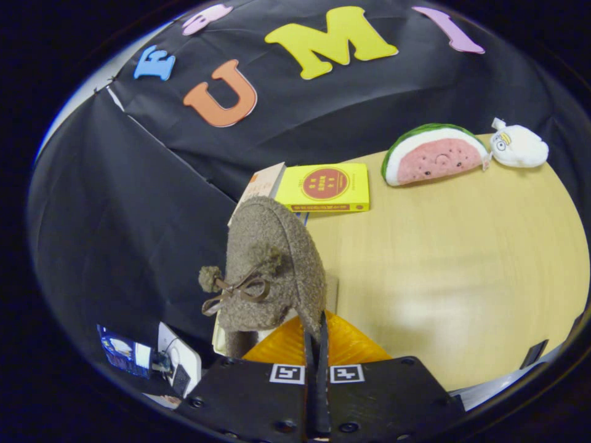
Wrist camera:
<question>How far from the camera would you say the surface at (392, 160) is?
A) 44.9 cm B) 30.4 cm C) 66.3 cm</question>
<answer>A</answer>
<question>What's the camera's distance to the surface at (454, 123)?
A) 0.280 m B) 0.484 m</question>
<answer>B</answer>
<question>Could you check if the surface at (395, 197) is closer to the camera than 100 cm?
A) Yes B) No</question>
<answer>A</answer>
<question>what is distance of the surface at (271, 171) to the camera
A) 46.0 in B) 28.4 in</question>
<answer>B</answer>
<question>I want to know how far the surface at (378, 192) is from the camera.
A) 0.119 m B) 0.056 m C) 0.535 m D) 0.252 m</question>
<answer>C</answer>
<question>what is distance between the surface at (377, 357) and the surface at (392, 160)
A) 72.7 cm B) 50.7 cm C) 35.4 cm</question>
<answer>B</answer>
